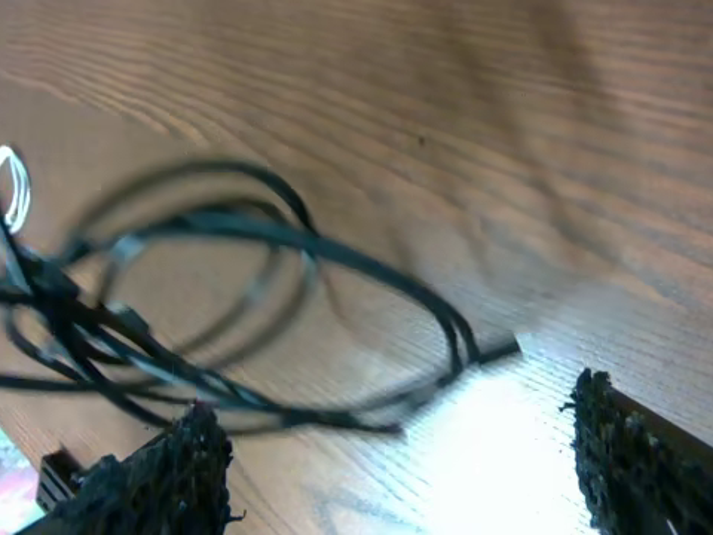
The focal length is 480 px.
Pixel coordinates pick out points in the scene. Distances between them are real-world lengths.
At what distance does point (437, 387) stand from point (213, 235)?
22.4cm

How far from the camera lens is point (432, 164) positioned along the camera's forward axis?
0.288m

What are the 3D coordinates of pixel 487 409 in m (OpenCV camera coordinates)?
(0.076, 0.082, 0.274)

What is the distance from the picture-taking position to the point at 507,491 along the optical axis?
269 mm

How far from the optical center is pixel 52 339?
574mm

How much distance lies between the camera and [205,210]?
40.9cm

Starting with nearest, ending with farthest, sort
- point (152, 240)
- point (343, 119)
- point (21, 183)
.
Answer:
point (343, 119)
point (152, 240)
point (21, 183)

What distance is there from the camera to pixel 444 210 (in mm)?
284

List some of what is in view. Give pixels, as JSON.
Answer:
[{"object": "black cables", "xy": [52, 283]}, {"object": "white cable", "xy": [5, 190]}]

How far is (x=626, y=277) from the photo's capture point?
9.05 inches

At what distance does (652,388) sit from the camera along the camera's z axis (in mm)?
225

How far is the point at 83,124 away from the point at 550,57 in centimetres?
47.1

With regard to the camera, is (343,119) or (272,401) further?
(272,401)

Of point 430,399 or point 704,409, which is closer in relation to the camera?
point 704,409

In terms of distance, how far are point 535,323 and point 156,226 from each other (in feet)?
1.131

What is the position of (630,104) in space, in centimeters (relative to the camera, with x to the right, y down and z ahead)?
(13.3, -7.9, 22.5)

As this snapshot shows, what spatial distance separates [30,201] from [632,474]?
686 mm

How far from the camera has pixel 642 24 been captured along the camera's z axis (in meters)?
0.221
